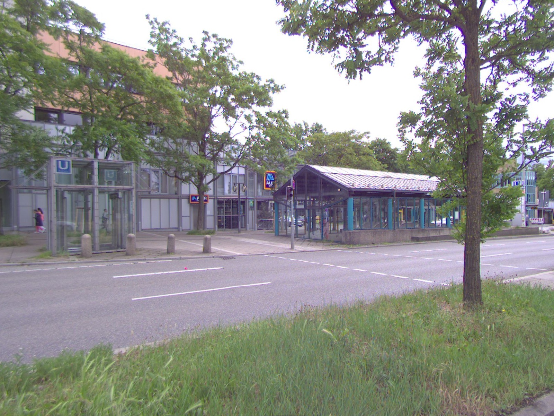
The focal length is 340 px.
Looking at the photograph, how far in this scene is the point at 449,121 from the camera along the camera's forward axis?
13.6ft

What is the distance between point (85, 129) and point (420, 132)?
53.3 ft

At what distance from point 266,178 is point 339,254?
73.6 ft

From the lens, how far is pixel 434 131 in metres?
4.37

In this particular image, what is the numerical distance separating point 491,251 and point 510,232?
57.3 feet

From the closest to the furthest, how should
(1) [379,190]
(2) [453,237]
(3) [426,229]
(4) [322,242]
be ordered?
(2) [453,237]
(4) [322,242]
(1) [379,190]
(3) [426,229]

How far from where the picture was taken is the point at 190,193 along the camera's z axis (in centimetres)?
3000

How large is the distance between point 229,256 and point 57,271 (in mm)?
5810

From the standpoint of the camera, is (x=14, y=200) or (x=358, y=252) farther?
(x=14, y=200)

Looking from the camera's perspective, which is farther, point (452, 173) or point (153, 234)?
point (153, 234)

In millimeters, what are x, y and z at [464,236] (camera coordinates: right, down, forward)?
(2420, 355, 4348)

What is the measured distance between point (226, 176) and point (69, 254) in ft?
68.6

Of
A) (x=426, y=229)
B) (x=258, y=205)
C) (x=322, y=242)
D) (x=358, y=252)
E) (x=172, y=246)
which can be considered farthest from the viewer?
(x=258, y=205)

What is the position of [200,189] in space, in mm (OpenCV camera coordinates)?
(-5751, -1311, 25937)

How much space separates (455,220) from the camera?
15.1 feet

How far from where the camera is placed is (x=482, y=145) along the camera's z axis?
432 centimetres

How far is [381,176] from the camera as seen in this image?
911 inches

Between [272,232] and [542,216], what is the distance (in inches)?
2526

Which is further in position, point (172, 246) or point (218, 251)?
point (172, 246)

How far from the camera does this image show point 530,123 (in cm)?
442

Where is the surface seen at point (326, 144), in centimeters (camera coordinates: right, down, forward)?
(448, -554, 3076)

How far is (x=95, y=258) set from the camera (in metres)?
11.9

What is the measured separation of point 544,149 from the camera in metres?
4.12
